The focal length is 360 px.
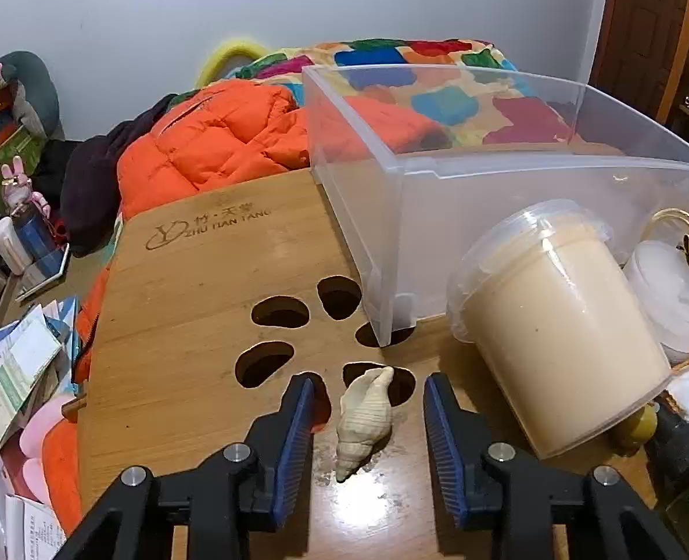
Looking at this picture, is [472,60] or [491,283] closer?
[491,283]

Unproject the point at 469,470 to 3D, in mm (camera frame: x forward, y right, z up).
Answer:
(68, 27, -43)

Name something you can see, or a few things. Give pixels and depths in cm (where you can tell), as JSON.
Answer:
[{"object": "clear plastic bin", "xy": [487, 169]}, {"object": "cream seashell", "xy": [365, 422], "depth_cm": 10.7}, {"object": "bamboo counter", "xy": [208, 291], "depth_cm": 17.4}]

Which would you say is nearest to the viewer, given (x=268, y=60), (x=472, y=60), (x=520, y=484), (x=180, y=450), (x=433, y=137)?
(x=520, y=484)

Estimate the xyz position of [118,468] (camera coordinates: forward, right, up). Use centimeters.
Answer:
(10.8, -9.3, -7.4)

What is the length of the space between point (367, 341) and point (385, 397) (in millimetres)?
36

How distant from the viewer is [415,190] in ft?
0.313

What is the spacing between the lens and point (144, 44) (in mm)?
1122

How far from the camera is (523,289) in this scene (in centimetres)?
9.1

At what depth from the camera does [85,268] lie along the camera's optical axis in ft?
2.143

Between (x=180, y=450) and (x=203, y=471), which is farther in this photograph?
(x=180, y=450)

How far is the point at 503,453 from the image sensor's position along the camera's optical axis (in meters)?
0.069

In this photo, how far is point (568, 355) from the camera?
0.079 metres

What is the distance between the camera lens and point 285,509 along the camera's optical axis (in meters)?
0.066

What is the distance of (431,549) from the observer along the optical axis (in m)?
0.086

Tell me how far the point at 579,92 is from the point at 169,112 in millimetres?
460

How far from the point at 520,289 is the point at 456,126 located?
206 mm

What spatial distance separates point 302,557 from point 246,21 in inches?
67.56
